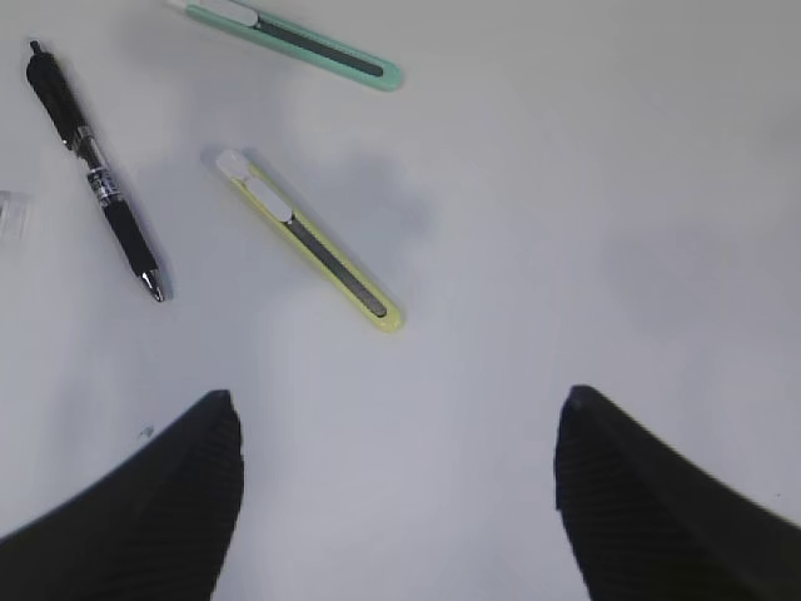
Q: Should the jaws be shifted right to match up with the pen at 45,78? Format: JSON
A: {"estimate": false}
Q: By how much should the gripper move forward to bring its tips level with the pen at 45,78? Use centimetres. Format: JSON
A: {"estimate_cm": 22.8}
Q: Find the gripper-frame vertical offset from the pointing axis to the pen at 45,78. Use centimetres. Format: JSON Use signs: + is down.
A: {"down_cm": -3.5}
